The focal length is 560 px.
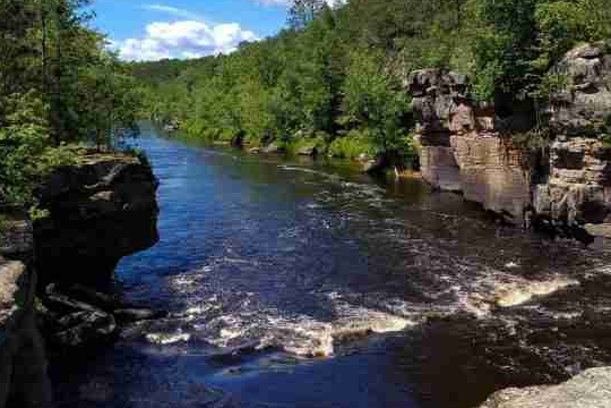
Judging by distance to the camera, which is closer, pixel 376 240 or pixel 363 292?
pixel 363 292

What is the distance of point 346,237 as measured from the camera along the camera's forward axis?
3145 cm

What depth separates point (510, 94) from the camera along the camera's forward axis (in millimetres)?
33825

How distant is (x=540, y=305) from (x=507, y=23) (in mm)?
18479

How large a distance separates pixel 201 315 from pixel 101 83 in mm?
17215

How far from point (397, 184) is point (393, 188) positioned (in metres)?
2.56

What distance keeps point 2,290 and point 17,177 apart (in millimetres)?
5217

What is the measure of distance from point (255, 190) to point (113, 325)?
27270 millimetres

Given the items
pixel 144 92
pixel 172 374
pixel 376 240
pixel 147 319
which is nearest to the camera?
pixel 172 374

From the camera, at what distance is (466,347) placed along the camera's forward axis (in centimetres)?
1775

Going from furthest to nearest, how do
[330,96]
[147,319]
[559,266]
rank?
[330,96]
[559,266]
[147,319]

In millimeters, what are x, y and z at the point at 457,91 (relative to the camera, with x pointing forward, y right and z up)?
(39020, 10685, 7924)

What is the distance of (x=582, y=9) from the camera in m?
28.8

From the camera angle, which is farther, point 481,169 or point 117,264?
point 481,169

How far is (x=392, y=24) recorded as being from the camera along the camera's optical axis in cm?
7632

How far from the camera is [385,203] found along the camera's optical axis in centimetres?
4085

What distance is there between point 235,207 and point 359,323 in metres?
20.5

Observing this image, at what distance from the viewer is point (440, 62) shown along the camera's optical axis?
47994mm

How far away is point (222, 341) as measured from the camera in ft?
60.7

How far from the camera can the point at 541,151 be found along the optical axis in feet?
104

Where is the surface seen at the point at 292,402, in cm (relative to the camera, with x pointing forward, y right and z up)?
(1492, -34, -514)

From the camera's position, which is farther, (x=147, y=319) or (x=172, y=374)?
(x=147, y=319)

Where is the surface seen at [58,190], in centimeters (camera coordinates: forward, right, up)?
(2063, -914, 49)
